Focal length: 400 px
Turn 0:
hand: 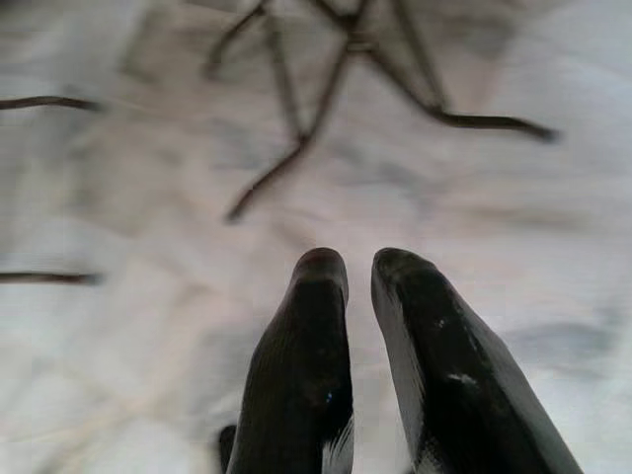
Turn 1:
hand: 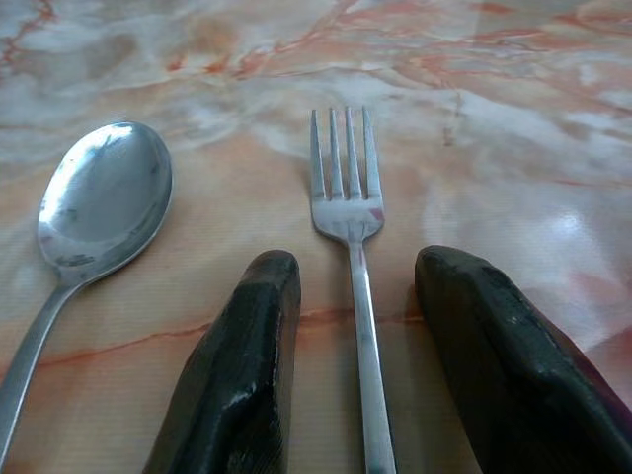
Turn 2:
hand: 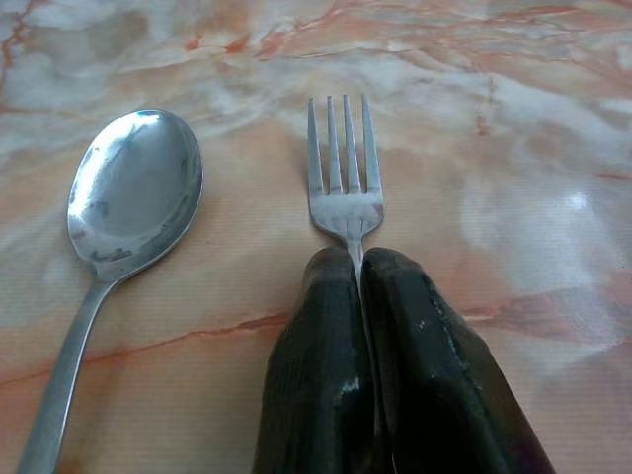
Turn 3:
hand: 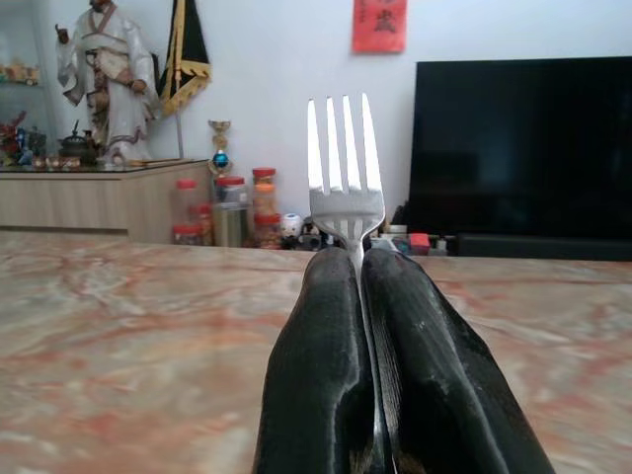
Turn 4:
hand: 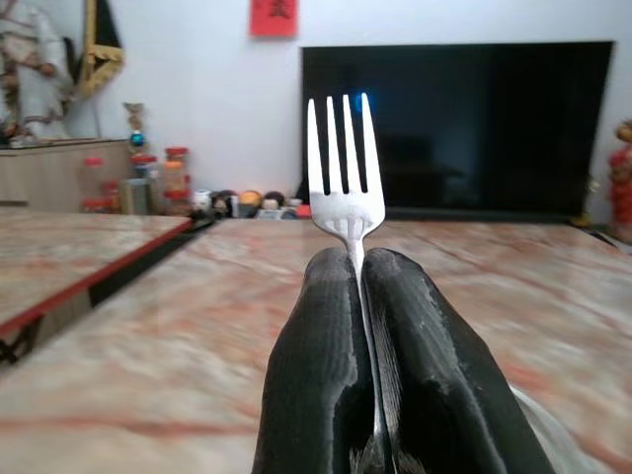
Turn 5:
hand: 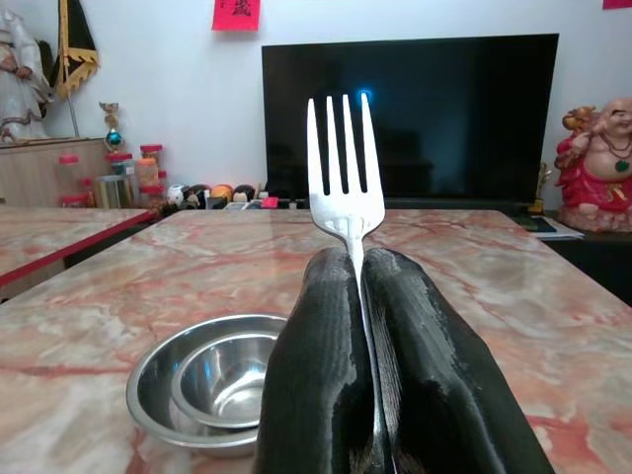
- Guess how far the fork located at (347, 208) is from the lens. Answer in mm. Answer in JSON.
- {"value_mm": 118}
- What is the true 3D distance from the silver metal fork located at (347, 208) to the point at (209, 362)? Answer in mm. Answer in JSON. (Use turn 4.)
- {"value_mm": 360}
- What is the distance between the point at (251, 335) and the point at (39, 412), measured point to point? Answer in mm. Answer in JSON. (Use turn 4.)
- {"value_mm": 212}
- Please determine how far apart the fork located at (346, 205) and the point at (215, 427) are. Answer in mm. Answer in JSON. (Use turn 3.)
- {"value_mm": 332}
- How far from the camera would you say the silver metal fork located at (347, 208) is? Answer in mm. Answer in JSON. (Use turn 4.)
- {"value_mm": 121}
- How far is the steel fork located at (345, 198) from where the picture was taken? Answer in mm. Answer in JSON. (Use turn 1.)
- {"value_mm": 129}
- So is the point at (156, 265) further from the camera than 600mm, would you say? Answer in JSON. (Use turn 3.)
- {"value": true}
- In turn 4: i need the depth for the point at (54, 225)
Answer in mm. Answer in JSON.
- {"value_mm": 995}
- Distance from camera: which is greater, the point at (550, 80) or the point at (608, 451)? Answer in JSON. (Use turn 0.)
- {"value": "point at (550, 80)"}
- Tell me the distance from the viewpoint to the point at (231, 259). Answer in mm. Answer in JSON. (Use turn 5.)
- {"value_mm": 720}
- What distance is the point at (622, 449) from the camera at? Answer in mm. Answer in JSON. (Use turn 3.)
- {"value_mm": 344}
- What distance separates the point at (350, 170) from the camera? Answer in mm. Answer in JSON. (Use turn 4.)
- {"value_mm": 131}
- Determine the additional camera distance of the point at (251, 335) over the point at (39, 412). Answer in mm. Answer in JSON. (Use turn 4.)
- {"value_mm": 118}
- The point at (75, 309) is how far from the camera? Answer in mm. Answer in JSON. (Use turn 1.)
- {"value_mm": 106}
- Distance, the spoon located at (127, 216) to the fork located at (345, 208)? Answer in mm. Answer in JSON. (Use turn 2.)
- {"value_mm": 63}
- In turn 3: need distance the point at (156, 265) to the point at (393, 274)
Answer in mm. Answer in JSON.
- {"value_mm": 852}
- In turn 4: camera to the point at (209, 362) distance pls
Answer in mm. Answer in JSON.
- {"value_mm": 425}
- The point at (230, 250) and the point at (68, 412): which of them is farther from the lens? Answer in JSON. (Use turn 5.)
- {"value": "point at (230, 250)"}
